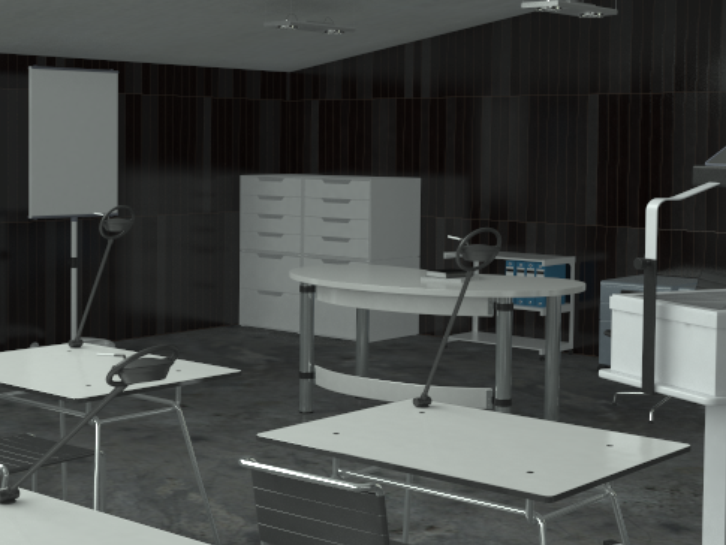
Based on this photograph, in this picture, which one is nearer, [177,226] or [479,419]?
[479,419]

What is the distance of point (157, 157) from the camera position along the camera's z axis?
9529 millimetres

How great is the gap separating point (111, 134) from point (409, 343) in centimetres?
258

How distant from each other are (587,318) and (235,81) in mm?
3222

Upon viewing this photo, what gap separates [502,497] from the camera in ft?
17.9

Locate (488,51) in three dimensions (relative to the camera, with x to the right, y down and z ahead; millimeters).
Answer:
(887, -1562, 9360)

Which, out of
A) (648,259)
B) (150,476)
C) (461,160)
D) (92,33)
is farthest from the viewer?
(461,160)

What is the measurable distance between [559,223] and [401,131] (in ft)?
4.89

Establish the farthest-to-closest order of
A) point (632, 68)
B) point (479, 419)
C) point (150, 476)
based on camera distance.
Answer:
point (632, 68), point (150, 476), point (479, 419)

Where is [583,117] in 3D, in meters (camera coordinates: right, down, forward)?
(1.47, -1.04, 8.92)

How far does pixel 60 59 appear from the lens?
28.8ft

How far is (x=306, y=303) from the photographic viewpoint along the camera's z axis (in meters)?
6.93

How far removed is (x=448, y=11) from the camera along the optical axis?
874cm

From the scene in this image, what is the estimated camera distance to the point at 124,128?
927cm

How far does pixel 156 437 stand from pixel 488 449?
3275mm

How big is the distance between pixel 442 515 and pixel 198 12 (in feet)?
12.8

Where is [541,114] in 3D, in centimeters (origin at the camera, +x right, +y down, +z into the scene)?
(122, -108, 912)

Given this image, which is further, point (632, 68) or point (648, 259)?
point (632, 68)

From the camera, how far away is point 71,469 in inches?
227

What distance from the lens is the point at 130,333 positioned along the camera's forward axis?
948 cm

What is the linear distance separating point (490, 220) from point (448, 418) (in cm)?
576

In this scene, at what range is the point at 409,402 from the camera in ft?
13.1

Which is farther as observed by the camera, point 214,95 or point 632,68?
point 214,95
